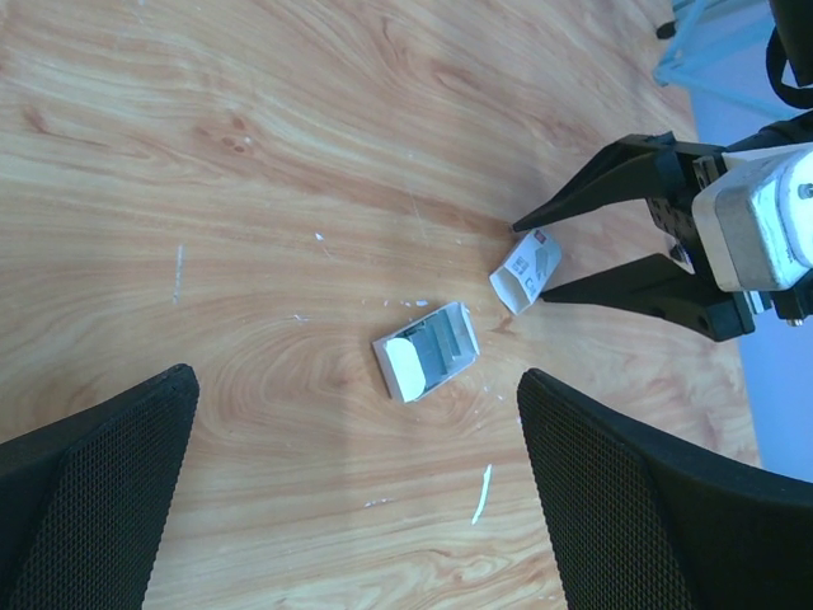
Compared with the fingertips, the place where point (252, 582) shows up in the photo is lower.
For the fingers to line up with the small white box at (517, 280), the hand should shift 9 cm right.
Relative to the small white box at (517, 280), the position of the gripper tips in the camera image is lower.
